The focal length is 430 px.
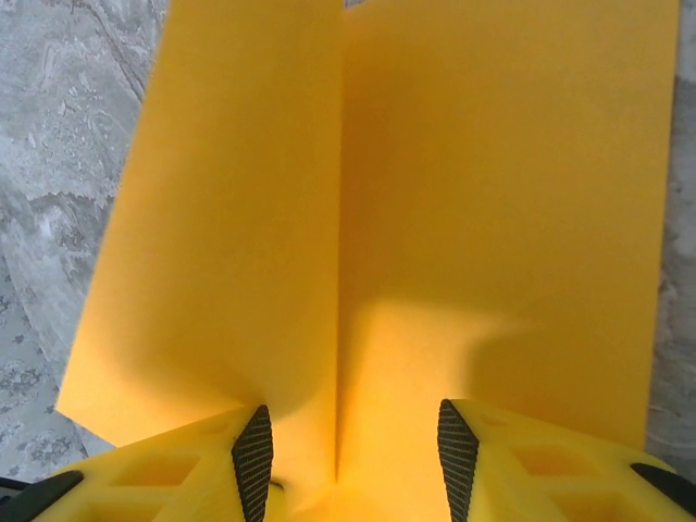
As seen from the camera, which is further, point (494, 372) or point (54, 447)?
point (54, 447)

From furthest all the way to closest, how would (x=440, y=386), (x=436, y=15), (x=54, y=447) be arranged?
(x=54, y=447)
(x=440, y=386)
(x=436, y=15)

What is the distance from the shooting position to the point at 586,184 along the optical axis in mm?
70

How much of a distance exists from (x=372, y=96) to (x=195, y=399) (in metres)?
0.076

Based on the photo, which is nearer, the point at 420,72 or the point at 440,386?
the point at 420,72

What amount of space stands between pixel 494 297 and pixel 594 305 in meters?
0.019

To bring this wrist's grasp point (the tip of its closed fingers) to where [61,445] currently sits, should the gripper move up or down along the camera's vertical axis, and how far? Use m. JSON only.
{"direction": "down", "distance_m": 0.241}

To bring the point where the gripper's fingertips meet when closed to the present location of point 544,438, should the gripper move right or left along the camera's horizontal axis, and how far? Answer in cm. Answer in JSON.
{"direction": "right", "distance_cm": 3.2}

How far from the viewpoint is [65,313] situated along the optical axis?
39.0cm

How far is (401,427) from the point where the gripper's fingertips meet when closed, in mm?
30

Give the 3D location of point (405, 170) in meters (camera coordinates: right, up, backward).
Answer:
(0.012, 0.020, -0.093)

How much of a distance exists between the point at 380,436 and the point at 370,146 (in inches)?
3.24

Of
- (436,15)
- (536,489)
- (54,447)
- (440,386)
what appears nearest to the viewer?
(536,489)

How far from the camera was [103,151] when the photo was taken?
205 mm

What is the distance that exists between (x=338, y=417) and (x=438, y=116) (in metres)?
0.095

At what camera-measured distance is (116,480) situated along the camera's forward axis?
63 mm

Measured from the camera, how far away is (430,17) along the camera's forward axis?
0.079m

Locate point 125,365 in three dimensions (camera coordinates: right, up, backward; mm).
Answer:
(-44, -20, -83)

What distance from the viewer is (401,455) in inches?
4.77

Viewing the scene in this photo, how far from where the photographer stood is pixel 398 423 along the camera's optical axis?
0.386 feet

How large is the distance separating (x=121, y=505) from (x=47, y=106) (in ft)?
0.852

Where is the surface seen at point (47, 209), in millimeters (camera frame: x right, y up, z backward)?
(-225, 39, -314)

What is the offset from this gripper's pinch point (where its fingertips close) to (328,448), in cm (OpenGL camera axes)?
(-0.7, -2.3, -3.9)

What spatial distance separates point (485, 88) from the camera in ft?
0.251

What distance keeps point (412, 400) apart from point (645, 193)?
0.072m

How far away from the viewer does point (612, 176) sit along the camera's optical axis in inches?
2.66

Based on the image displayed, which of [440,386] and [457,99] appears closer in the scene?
[457,99]
